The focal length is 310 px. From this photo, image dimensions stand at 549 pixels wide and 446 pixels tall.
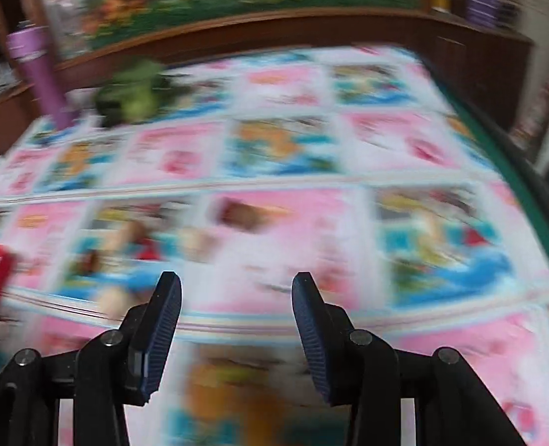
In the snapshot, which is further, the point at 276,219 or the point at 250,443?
the point at 276,219

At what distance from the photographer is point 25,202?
0.322 meters

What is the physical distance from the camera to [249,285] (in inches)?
8.88

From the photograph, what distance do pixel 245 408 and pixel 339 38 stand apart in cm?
128.9

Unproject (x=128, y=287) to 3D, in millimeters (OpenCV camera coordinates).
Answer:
(-118, 56, 228)

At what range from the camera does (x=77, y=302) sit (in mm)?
219

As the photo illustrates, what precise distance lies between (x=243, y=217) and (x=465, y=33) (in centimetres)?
133.5

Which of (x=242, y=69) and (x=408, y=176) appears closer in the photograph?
(x=408, y=176)

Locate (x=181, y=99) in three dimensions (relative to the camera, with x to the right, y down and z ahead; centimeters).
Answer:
(-15.2, -20.5, 46.2)

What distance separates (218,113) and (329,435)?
40.0cm

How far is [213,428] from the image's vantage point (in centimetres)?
15.4

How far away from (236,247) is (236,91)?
308mm

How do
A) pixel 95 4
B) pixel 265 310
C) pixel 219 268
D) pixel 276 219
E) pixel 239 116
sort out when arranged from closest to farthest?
pixel 265 310, pixel 219 268, pixel 276 219, pixel 239 116, pixel 95 4

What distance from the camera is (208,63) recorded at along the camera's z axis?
527 mm

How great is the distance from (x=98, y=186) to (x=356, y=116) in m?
0.340

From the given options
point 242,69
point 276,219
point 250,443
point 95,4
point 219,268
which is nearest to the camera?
point 250,443

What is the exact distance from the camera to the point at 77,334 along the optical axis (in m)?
0.197

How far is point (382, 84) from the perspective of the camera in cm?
42.5

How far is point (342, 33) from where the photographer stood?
1.056 m

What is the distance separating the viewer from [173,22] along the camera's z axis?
105.3 cm

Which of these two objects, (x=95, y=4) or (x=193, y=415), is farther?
(x=95, y=4)

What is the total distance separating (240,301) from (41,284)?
20.1cm

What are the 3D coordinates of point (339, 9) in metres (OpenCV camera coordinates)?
(0.294, -0.849, 0.999)
